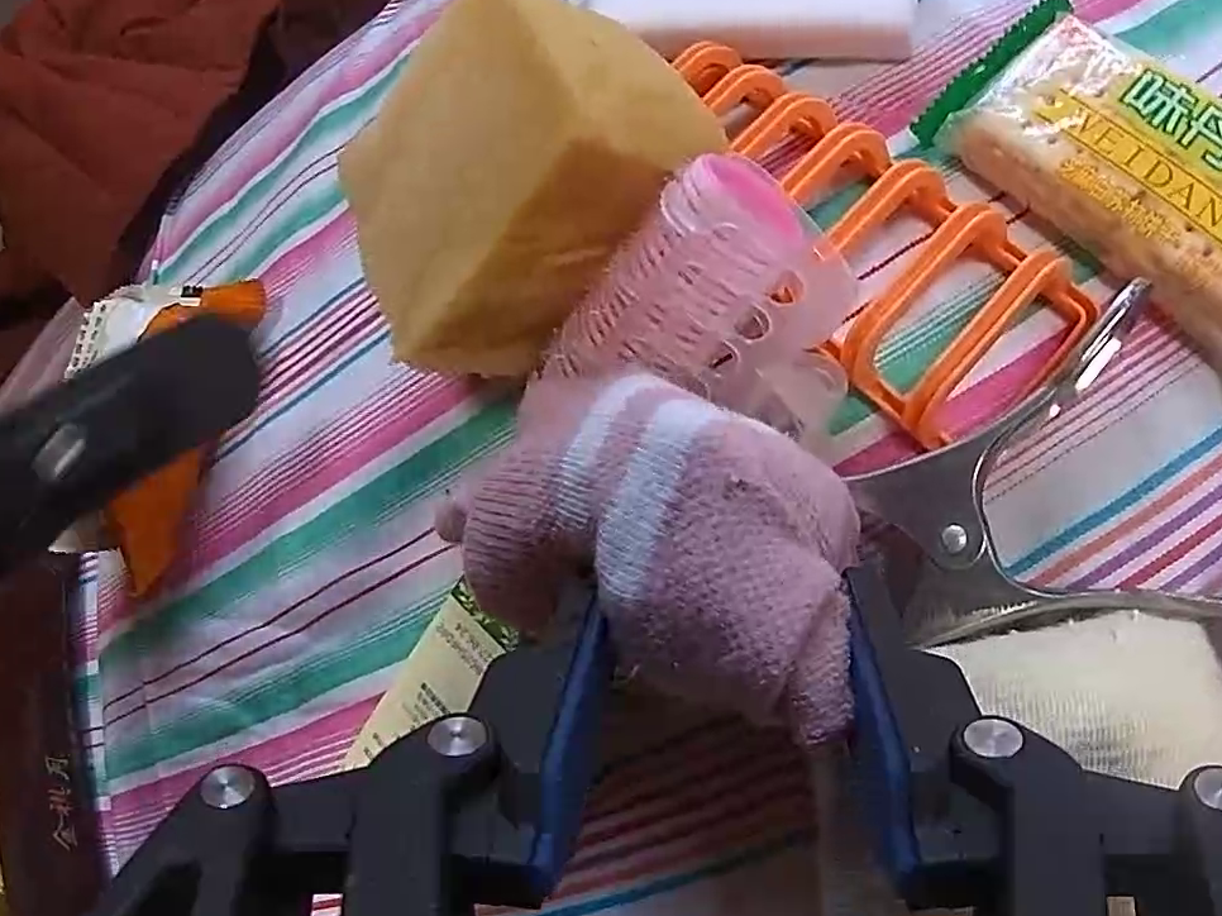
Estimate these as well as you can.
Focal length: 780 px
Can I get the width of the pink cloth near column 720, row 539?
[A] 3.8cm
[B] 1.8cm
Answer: A
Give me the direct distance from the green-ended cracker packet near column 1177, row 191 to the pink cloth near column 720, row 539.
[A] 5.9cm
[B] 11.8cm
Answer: B
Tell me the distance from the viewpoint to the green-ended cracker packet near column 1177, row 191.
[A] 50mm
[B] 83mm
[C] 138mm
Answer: C
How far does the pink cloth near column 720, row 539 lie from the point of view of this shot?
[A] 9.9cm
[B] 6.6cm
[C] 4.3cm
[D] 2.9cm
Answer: A
